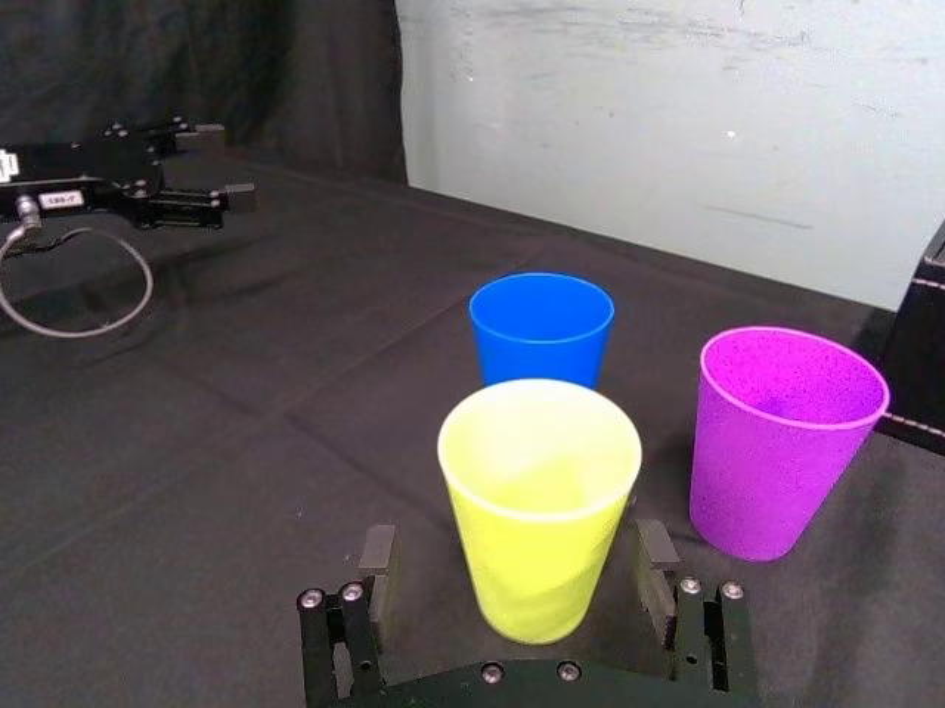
Report the depth value at the blue cup @ 542,323. I need it in metres. Reply in plain English.
Looks like 0.299 m.
teleop here, will the yellow-green cup @ 539,453 fit between the pads at 0.1 m open? Return a boolean.
true
What's the depth to the yellow-green cup @ 539,453? I need it in metres. Reply in plain English.
About 0.218 m.
